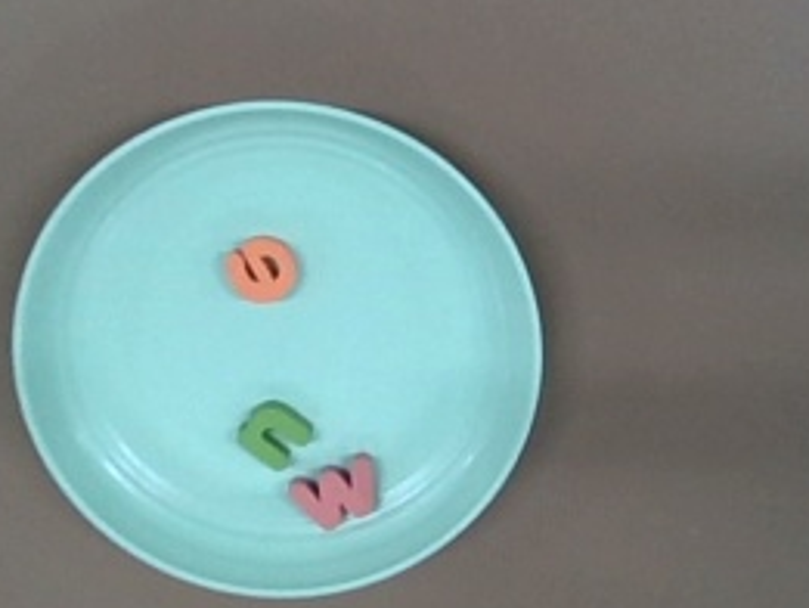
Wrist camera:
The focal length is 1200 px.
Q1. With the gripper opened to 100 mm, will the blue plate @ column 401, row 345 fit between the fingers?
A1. No.

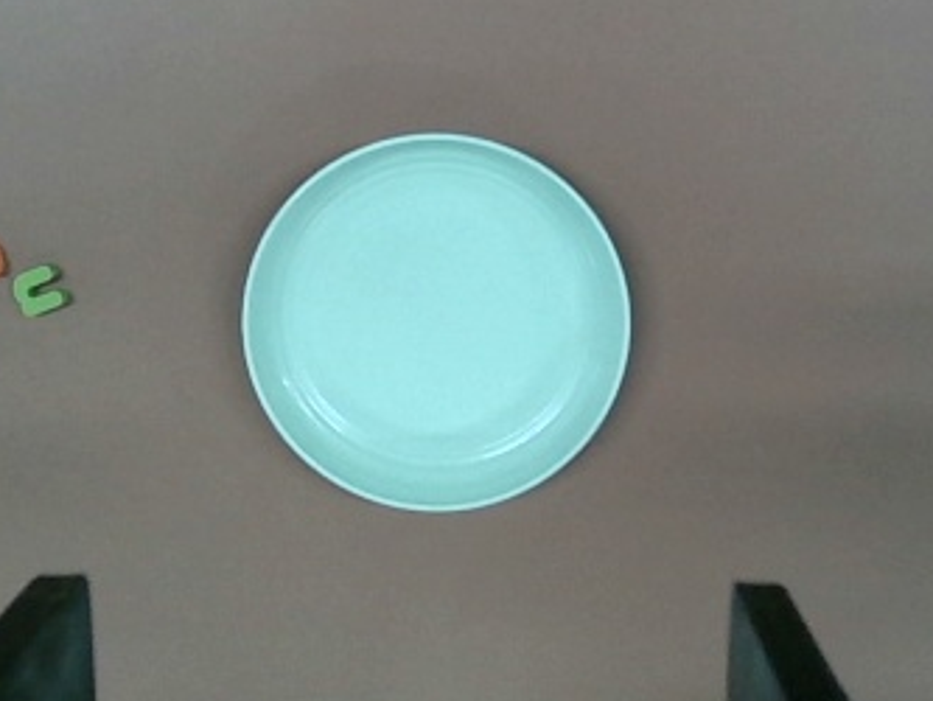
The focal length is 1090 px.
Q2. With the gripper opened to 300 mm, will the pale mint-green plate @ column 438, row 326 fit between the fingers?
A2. Yes.

